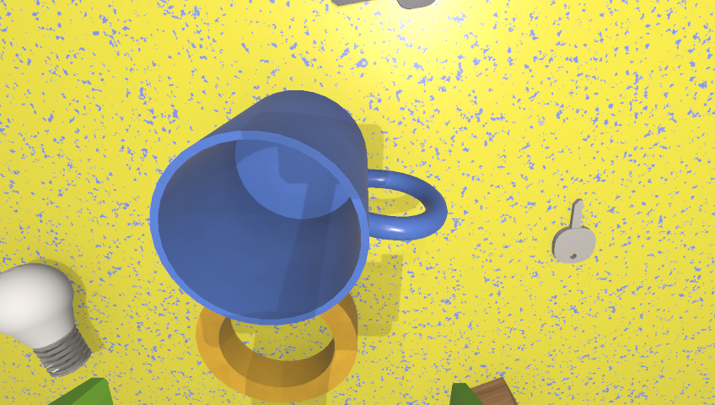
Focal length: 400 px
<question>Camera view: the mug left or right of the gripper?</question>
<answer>left</answer>
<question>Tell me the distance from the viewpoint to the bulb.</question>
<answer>23.7 cm</answer>
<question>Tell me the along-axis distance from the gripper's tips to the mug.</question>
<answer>14.7 cm</answer>
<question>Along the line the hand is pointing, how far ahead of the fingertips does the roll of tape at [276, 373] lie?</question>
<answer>14.5 cm</answer>
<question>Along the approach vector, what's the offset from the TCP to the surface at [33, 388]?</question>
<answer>16.2 cm</answer>
